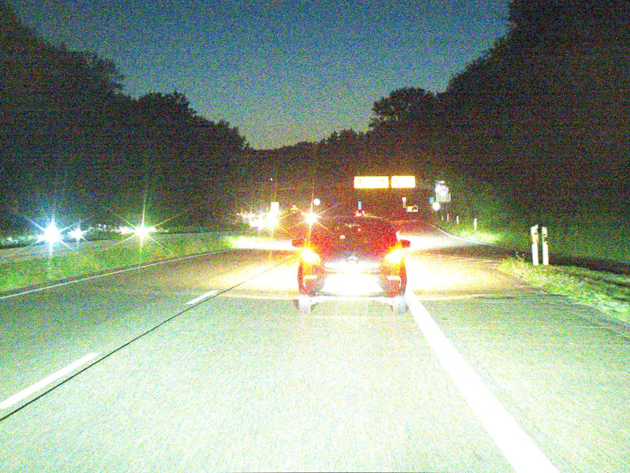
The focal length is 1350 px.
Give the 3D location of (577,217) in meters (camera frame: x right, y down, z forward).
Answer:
(12.24, -0.86, 62.70)

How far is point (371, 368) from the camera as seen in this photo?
1341cm

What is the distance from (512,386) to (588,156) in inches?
1963

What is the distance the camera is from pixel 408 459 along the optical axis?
27.7ft

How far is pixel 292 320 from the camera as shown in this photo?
19319 mm

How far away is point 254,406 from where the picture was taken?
10.7 m

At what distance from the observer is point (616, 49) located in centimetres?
5048

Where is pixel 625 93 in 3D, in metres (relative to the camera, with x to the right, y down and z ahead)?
(11.50, -5.26, 49.79)

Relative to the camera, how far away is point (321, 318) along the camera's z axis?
19223 millimetres

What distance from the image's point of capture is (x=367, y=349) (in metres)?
15.3

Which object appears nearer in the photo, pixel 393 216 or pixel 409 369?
pixel 409 369

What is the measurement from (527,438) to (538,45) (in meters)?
62.1

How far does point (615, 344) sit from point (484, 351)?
2016 millimetres

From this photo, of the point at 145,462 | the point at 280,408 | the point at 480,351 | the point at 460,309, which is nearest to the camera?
the point at 145,462

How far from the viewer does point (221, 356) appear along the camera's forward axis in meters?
14.4

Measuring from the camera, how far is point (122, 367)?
13353mm

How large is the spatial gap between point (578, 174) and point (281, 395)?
5340 cm

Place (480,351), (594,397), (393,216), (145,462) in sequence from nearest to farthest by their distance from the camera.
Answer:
(145,462) < (594,397) < (480,351) < (393,216)

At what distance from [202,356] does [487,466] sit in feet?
21.5

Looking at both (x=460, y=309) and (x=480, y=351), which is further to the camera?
(x=460, y=309)

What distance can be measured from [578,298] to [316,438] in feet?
52.8

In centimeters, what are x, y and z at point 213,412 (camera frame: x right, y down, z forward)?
(-78, 133, 1035)

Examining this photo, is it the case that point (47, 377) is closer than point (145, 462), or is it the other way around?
point (145, 462)
